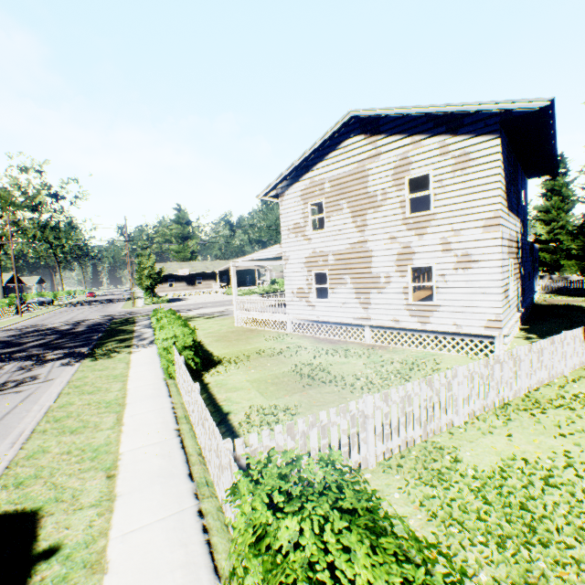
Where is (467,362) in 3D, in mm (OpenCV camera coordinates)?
(6101, 2437, 10195)

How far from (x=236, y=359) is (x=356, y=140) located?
10868mm

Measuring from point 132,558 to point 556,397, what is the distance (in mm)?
9360

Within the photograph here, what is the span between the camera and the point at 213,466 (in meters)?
4.82

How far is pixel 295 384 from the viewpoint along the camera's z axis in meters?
9.19

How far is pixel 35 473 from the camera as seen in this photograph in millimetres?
5445

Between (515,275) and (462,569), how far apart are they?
14.4 m

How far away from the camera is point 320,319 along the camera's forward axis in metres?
15.1

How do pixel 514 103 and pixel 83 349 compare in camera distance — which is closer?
pixel 514 103

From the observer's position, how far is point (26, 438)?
672cm

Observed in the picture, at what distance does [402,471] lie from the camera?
5031 mm

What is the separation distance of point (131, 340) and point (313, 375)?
1247 cm

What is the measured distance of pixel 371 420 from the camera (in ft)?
16.7

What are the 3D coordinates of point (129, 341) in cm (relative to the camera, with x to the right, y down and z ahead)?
(-941, 282, 1688)

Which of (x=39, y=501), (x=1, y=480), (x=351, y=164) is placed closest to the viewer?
(x=39, y=501)

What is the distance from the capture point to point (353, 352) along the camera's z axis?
12266 millimetres

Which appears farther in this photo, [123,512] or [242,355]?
[242,355]

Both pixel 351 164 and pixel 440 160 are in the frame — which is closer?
pixel 440 160

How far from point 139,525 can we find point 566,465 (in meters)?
6.75

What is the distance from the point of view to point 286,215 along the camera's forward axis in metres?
16.2

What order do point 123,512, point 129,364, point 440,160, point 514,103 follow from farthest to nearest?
point 129,364 > point 440,160 > point 514,103 > point 123,512

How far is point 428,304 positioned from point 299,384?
20.2 feet

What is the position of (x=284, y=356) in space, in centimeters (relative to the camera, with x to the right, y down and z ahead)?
(-32, 267, 1211)
